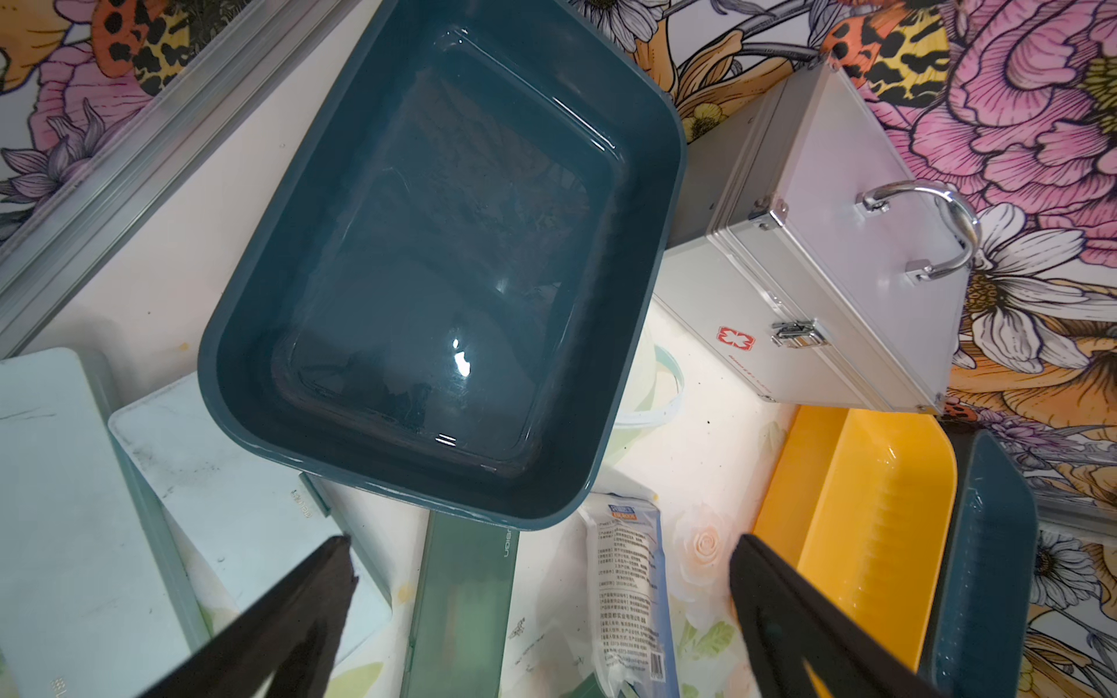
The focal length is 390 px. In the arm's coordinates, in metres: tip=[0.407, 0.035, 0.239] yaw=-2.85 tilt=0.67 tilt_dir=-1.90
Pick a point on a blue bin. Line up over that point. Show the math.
Blue bin: pixel (424, 328)
Where the gripper would land: (423, 427)
Offset right in the picture ~ 0.000 m
Offset up in the picture ~ 0.072 m
Picture right, in the arm's axes = (cos(yaw), sin(yaw)) = (cos(-2.85), sin(-2.85)) = (-0.958, -0.287)
Picture up, in the arm's axes = (-sin(yaw), cos(yaw)) = (0.287, -0.958)
Move = offset right * picture right + offset up * picture up = 0.000 * (-0.958, -0.287) + 0.072 * (0.287, -0.958) = (0.021, -0.069) m
Target = tip + move = (0.407, 0.035) + (0.021, -0.069) = (0.428, -0.034) m
Distance to move = sqrt(0.021**2 + (-0.069)**2) = 0.072 m
Lined up before the move (within 0.02 m)? 0.072 >= 0.02, so no
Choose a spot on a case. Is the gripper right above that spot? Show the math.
Case: pixel (812, 272)
Where the gripper would land: (423, 427)
Offset right in the picture ~ 0.243 m
Offset up in the picture ~ 0.104 m
Picture right, in the arm's axes = (cos(yaw), sin(yaw)) = (cos(-2.85), sin(-2.85)) = (-0.958, -0.287)
Picture up, in the arm's axes = (-sin(yaw), cos(yaw)) = (0.287, -0.958)
Move = offset right * picture right + offset up * picture up = 0.243 * (-0.958, -0.287) + 0.104 * (0.287, -0.958) = (-0.203, -0.169) m
Target = tip + move = (0.407, 0.035) + (-0.203, -0.169) = (0.204, -0.134) m
Distance to move = sqrt((-0.203)**2 + (-0.169)**2) = 0.264 m
Lined up (within 0.02 m)? 0.264 >= 0.02, so no
